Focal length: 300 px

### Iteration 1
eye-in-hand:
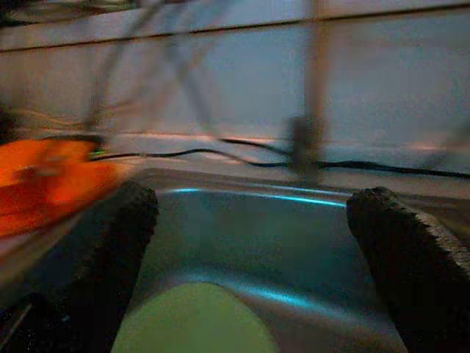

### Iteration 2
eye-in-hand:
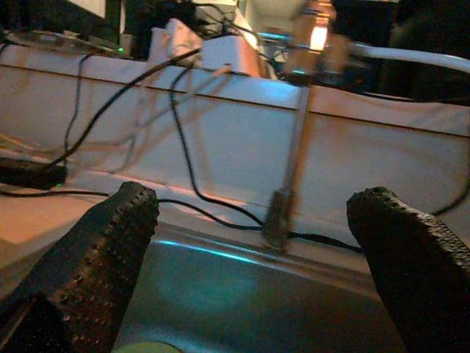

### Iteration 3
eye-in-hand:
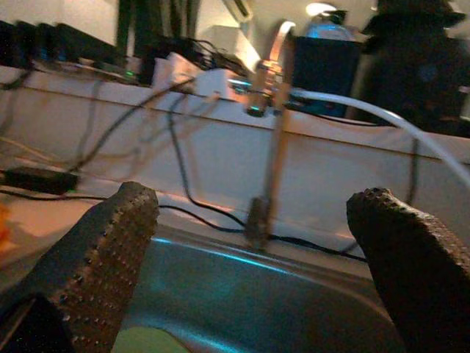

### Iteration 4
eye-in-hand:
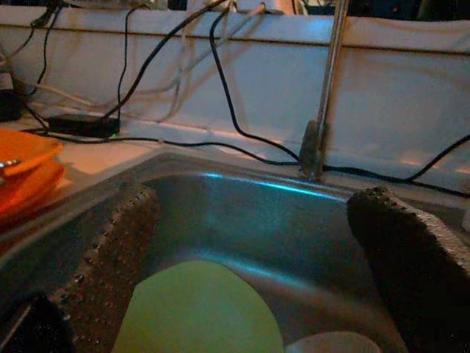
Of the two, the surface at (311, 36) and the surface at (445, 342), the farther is the surface at (311, 36).
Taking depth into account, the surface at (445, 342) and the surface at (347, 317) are 0.403 metres apart.
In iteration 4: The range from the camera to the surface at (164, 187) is 0.454 metres.
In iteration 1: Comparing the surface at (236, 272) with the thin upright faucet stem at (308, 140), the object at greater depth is the surface at (236, 272).
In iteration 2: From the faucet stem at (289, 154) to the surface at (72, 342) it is 0.366 metres.
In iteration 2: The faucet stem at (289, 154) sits 0.400 metres from the camera.
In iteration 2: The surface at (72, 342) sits 0.054 metres from the camera.
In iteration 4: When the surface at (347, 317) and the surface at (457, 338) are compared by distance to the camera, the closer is the surface at (457, 338).
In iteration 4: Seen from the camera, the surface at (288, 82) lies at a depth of 0.469 metres.
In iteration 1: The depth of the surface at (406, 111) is 0.361 metres.
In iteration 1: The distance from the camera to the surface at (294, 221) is 0.372 metres.
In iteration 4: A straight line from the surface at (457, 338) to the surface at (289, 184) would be 0.389 metres long.
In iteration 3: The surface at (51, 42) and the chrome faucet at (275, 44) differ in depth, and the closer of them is the chrome faucet at (275, 44).
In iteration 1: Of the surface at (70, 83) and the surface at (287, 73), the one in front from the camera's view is the surface at (287, 73).
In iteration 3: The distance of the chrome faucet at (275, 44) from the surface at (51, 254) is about 0.256 metres.
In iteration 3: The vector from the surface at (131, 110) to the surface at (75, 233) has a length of 0.526 metres.
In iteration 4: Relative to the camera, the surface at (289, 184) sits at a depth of 0.447 metres.
